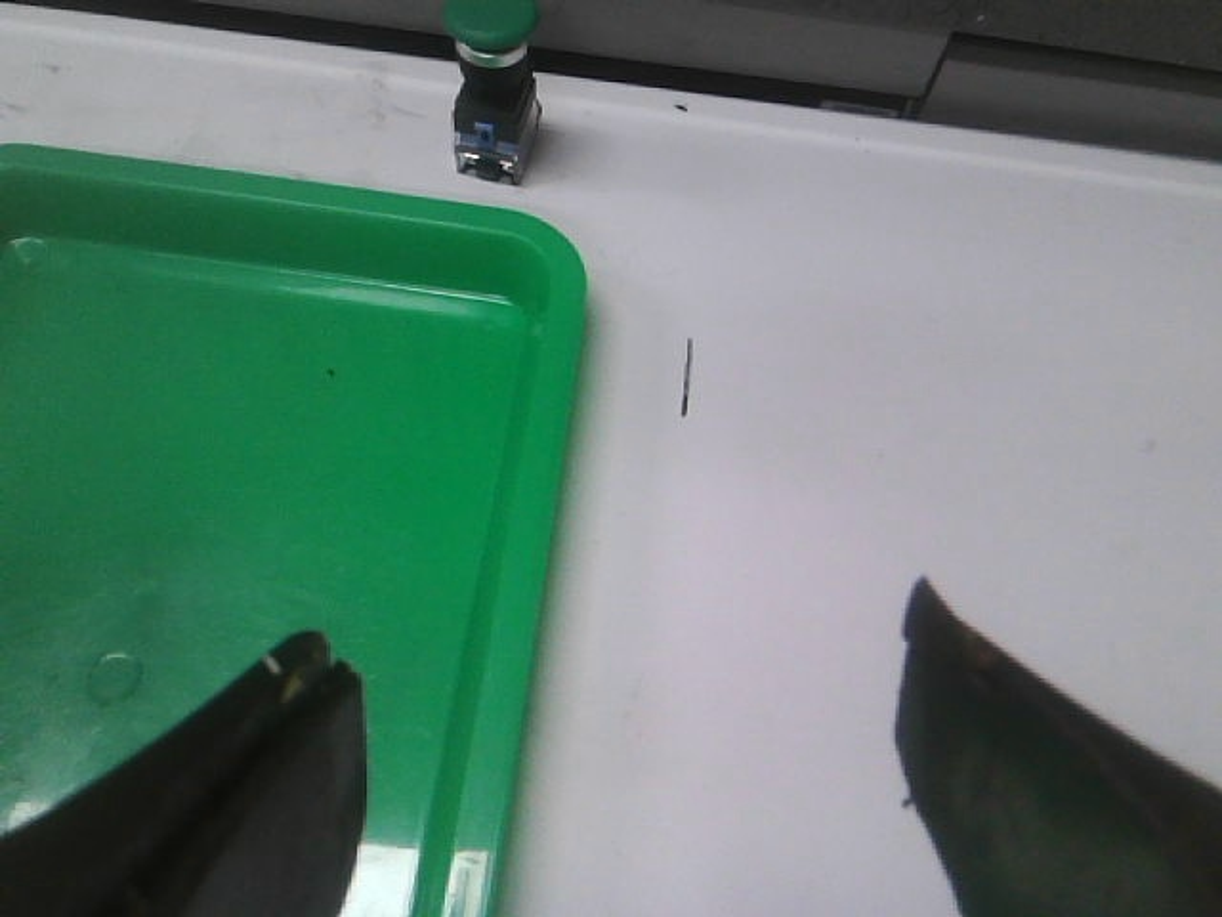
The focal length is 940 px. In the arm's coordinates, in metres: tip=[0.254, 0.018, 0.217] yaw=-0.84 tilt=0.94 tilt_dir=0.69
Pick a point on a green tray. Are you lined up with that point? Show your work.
Green tray: at (287, 396)
Where the gripper would land, going straight down: (596, 905)
Gap right in the picture ≈ -0.117 m
Gap up in the picture ≈ 0.172 m
Picture right, in the arm's axes = (cos(yaw), sin(yaw)) = (cos(-0.84), sin(-0.84)) = (0.667, -0.745)
Picture up, in the arm's axes = (-sin(yaw), cos(yaw)) = (0.745, 0.667)
Move = gap right × picture right + gap up × picture up = -0.117 × (0.667, -0.745) + 0.172 × (0.745, 0.667) = (0.050, 0.202) m
New position = tip + move = (0.254, 0.018) + (0.050, 0.202) = (0.304, 0.220) m
Length of the move = √(0.050² + 0.202²) = 0.208 m
Lined up (within 0.02 m)? 0.208 ≥ 0.02, so no
